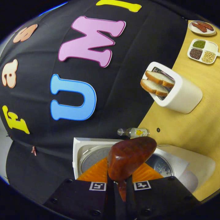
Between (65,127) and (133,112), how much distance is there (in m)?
0.486

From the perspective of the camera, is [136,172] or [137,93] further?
[137,93]

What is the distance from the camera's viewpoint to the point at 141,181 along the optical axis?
5.8cm

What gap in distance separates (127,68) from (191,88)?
0.356m

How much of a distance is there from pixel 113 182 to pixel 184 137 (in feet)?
1.253

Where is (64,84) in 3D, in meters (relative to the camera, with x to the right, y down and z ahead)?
(-0.260, -0.165, 0.494)

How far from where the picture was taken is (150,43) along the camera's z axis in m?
0.386

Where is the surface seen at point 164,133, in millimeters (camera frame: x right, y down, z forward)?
(273, 137, 426)

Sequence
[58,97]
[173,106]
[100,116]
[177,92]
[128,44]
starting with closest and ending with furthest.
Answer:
1. [177,92]
2. [173,106]
3. [128,44]
4. [58,97]
5. [100,116]

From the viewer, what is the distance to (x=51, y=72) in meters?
0.444

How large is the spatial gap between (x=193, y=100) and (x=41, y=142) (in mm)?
984

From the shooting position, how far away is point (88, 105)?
580mm

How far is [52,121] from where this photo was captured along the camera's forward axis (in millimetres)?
595

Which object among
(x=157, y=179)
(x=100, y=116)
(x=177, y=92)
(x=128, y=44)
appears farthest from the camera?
(x=100, y=116)

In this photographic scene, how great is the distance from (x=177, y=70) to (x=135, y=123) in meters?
0.478

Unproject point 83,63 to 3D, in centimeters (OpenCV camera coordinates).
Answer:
(-14.2, -27.6, 44.4)

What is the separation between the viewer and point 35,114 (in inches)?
21.72

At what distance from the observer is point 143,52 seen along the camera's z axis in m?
0.425

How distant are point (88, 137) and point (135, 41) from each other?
2.458 ft

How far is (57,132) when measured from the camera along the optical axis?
0.626 meters

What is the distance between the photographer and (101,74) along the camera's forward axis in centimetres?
49.2

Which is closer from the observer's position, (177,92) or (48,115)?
(177,92)

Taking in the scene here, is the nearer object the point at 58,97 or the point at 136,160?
the point at 136,160
